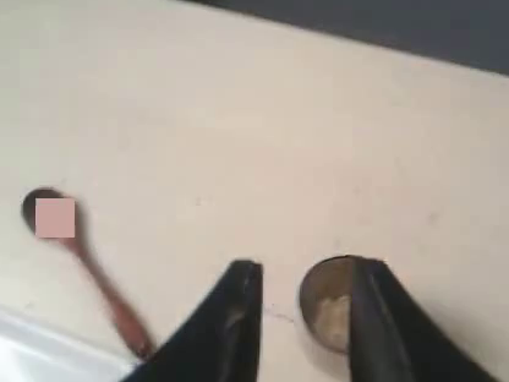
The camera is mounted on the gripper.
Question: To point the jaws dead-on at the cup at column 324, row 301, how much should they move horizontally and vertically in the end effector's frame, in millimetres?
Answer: Right 13 millimetres, then down 181 millimetres.

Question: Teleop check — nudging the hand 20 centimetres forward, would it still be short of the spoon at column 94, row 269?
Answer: Yes.

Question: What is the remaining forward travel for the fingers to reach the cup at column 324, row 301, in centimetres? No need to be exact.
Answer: Approximately 26 centimetres.

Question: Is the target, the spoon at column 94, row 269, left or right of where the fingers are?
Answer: Left.

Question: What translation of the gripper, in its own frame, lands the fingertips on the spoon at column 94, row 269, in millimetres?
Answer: Left 173 millimetres, then down 199 millimetres, then forward 329 millimetres.

